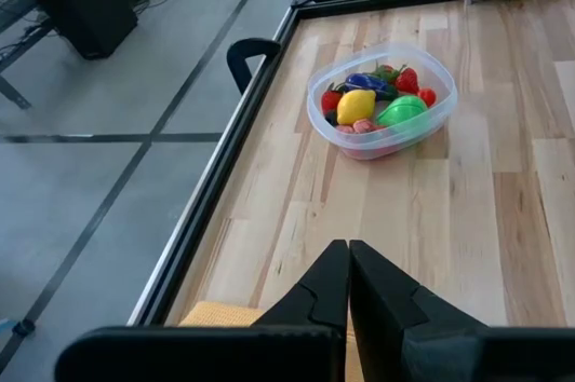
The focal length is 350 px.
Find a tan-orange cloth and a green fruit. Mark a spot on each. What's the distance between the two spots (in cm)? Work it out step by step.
Tan-orange cloth: pixel (212, 313), depth: about 33.7 cm
Green fruit: pixel (409, 106), depth: about 40.4 cm
Difference across the image: about 30.0 cm
Depth difference = 40.4 - 33.7 = 6.7 cm
Straight-line distance = sqrt(difference across the image^2 + depth difference^2) = sqrt(30.0^2 + 6.7^2) = 30.7 cm
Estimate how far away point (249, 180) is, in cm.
45.3
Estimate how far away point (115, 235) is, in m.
1.65
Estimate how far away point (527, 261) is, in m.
0.31
